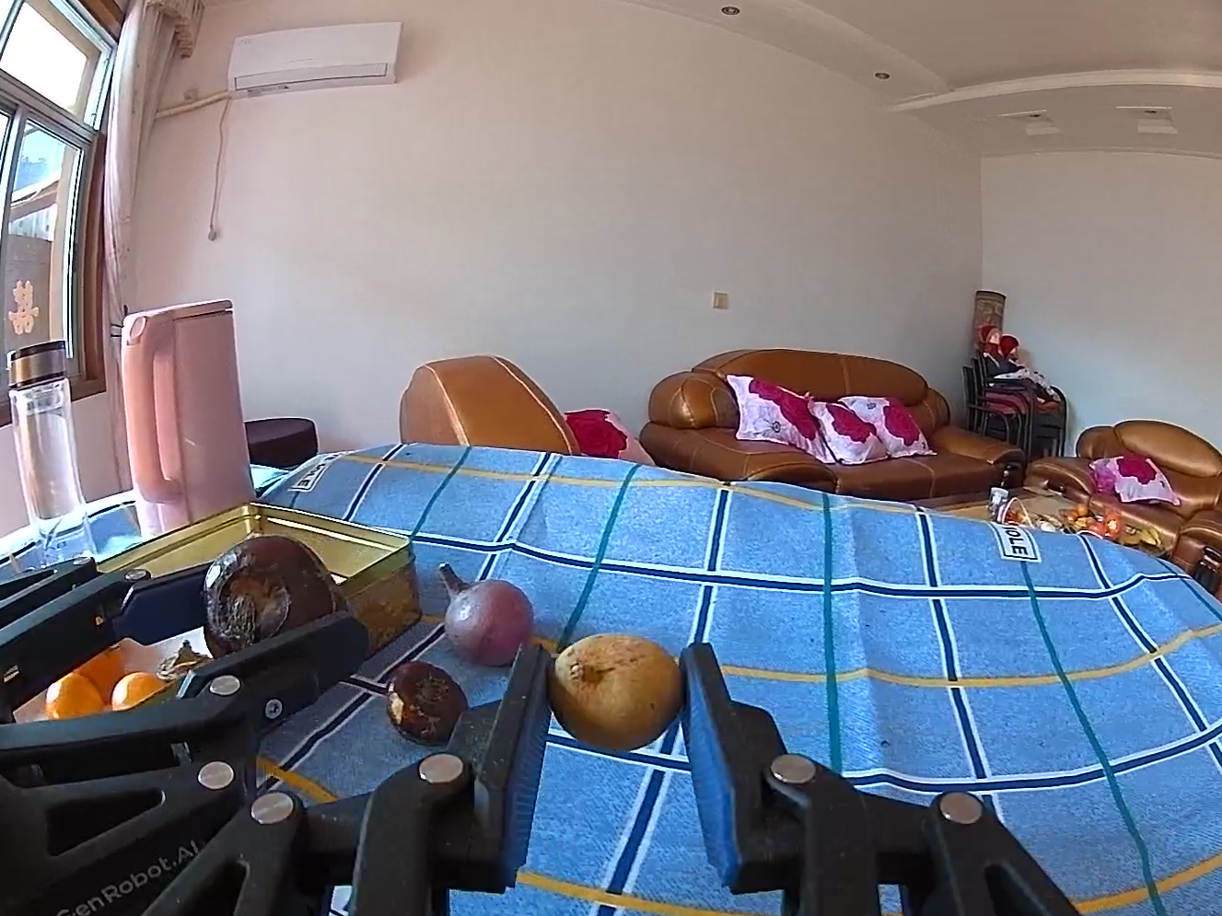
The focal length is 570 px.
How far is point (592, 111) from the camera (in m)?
2.276
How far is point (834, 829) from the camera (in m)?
0.060
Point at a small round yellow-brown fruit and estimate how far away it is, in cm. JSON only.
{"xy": [615, 688], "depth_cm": 10.4}
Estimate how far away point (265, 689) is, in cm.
10.5
